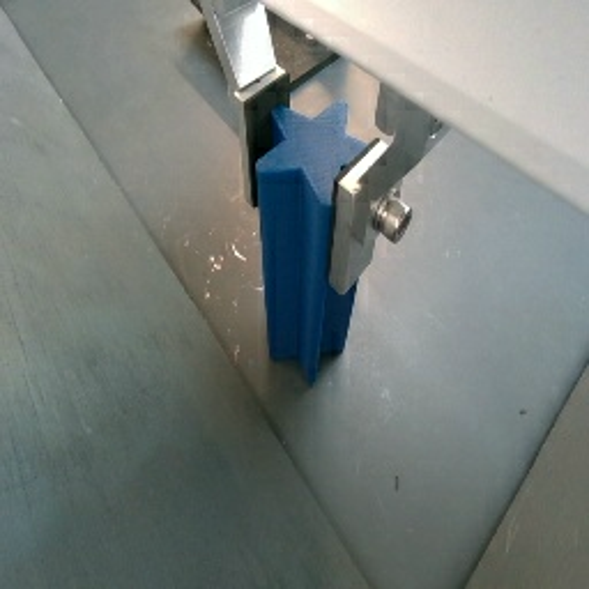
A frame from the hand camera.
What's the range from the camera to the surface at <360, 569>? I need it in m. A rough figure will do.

0.16m.

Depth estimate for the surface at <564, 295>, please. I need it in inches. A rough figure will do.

It's roughly 9in from the lens.

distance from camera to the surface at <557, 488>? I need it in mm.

The camera is 160mm from the surface at <557, 488>.

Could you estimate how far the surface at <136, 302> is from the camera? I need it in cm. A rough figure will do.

The surface at <136, 302> sits about 17cm away.

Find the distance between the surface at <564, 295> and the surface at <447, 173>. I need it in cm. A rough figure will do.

Roughly 10cm in a straight line.

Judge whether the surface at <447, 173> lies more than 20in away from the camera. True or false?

false

